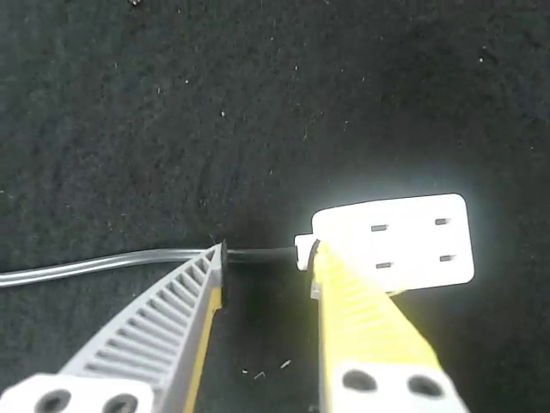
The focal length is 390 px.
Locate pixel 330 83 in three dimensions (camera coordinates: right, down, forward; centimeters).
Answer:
(2.5, -4.5, 15.1)

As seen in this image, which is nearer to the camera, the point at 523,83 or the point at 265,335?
the point at 265,335

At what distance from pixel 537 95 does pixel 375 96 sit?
69 millimetres

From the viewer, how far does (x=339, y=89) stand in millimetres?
151

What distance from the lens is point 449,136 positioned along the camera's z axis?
6.06 inches

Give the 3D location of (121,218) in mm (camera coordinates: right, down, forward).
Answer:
(-51, 6, 139)

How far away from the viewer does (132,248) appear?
0.138 m

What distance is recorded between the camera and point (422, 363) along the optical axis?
7.8 centimetres

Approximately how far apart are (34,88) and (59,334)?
0.289 feet

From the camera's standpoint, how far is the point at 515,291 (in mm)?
148

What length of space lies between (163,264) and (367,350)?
80 mm

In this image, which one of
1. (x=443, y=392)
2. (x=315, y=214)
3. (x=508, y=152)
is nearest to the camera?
(x=443, y=392)

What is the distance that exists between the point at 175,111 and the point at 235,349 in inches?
3.48

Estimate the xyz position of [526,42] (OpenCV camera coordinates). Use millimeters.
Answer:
(109, -66, 162)

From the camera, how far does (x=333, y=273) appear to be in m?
0.110

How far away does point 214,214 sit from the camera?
14.1 centimetres

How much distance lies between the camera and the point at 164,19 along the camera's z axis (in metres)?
0.150

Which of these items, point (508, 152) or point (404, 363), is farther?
point (508, 152)

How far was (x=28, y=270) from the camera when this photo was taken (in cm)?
13.4

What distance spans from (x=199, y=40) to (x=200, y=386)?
4.94 inches

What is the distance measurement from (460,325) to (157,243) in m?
0.114

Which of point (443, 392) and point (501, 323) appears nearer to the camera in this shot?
point (443, 392)

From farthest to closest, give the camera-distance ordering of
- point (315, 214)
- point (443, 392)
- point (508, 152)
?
point (508, 152)
point (315, 214)
point (443, 392)
